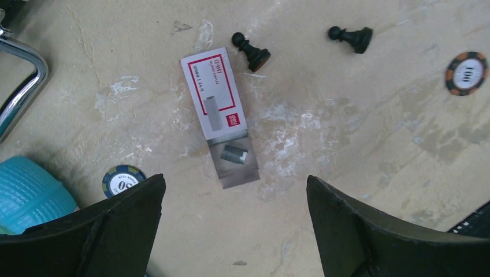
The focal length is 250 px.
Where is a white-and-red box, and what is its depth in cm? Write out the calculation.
Position in the image: (215, 95)
Edge pixels: (202, 52), (239, 184)
Size in pixels = sqrt((239 - 202)^2 + (184 - 52)^2) = 137 px
Real size ≈ 11.9 cm
Depth = focal length * real size / size in pixels = 250 * 11.9 / 137 = 21.7 cm
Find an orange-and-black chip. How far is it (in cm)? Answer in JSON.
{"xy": [467, 72], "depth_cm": 22.8}
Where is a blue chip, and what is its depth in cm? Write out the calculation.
Position in the image: (122, 180)
Edge pixels: (102, 187), (138, 169)
Size in pixels = sqrt((138 - 102)^2 + (187 - 169)^2) = 40 px
Real size ≈ 3.8 cm
Depth = focal length * real size / size in pixels = 250 * 3.8 / 40 = 23.8 cm
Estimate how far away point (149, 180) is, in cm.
13.0
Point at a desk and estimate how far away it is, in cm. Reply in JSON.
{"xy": [358, 133], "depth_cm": 23.7}
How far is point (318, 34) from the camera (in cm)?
20.8
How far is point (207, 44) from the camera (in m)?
0.201
